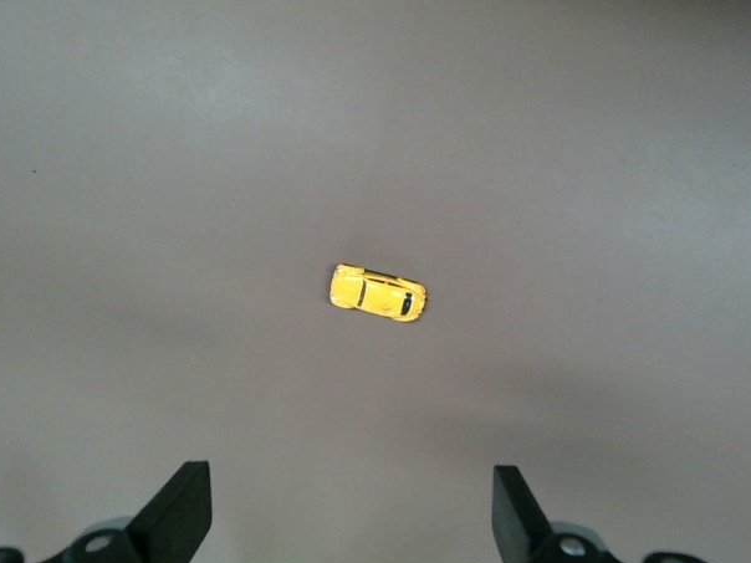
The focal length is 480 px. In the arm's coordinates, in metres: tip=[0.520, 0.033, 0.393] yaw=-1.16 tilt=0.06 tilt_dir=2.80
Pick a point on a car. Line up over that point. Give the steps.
Car: at (379, 293)
Where the gripper would land: (388, 301)
Error right in the image ≈ -0.009 m
Error up in the image ≈ 0.009 m
Image right, in the arm's axes = (cos(yaw), sin(yaw)) = (cos(-1.16), sin(-1.16)) = (0.399, -0.917)
Image up, in the arm's axes = (-sin(yaw), cos(yaw)) = (0.917, 0.399)
Move = error right × image right + error up × image up = -0.009 × (0.399, -0.917) + 0.009 × (0.917, 0.399) = (0.005, 0.012) m
Goal = tip + move = (0.520, 0.033) + (0.005, 0.012) = (0.525, 0.045) m
Distance to move = √(0.005² + 0.012²) = 0.013 m
Lined up already (within 0.02 m)? 0.013 < 0.02, so yes
